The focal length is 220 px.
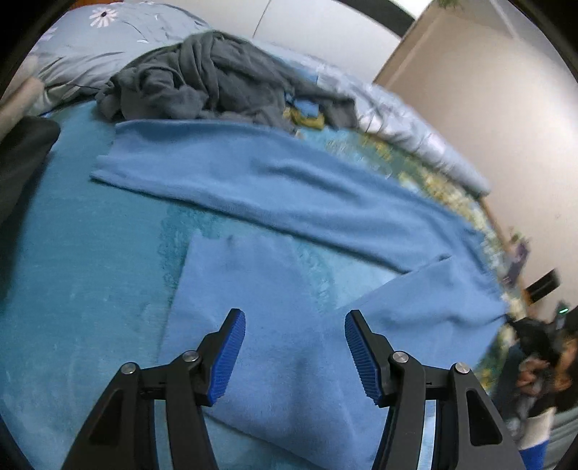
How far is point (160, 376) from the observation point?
0.064 meters

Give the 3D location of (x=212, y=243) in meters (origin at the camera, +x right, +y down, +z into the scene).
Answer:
(-0.069, -0.009, 0.184)

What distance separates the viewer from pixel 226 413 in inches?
4.74

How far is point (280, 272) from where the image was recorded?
0.193 m

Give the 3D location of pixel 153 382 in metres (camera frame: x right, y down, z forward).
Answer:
(-0.051, 0.047, 0.060)

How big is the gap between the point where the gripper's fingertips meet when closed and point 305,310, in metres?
0.054

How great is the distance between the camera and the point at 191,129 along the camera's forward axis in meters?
0.211

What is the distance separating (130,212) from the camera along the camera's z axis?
6.56 inches

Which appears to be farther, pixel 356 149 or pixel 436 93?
pixel 436 93

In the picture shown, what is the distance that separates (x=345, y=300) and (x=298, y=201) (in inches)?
4.77

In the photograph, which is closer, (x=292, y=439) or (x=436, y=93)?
(x=292, y=439)

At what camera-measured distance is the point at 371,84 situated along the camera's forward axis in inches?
37.81

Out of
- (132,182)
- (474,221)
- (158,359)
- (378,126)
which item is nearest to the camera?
(158,359)

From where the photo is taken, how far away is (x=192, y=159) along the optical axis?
223 mm

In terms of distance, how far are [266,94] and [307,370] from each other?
38.5 centimetres

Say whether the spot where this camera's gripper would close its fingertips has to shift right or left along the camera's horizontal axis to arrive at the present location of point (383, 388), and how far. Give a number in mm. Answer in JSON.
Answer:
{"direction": "right", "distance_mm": 32}

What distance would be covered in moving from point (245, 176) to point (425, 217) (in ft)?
0.990

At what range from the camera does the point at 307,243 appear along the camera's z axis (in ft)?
0.726

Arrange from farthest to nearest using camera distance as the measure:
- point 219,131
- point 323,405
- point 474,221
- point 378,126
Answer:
1. point 474,221
2. point 378,126
3. point 219,131
4. point 323,405

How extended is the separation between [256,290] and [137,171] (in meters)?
0.188

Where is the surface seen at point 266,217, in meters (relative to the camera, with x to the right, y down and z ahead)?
(-0.025, -0.037, 0.219)

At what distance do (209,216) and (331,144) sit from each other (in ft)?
0.889

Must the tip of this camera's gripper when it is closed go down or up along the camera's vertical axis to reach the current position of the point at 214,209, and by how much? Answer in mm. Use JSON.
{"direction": "up", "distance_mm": 77}

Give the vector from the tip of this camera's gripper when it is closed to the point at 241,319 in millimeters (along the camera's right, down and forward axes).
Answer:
(-26, 0, -19)

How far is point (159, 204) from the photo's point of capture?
0.602ft

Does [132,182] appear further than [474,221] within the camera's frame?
No

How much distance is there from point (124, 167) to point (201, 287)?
17.4cm
